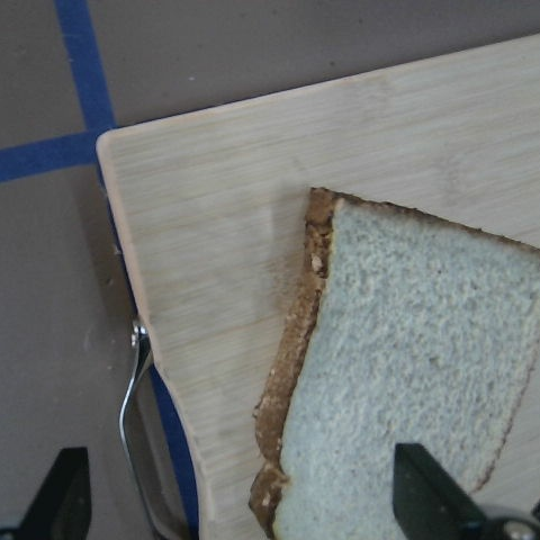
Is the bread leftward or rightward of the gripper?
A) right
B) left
A
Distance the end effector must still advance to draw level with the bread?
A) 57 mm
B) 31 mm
B
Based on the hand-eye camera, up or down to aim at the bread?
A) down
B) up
B
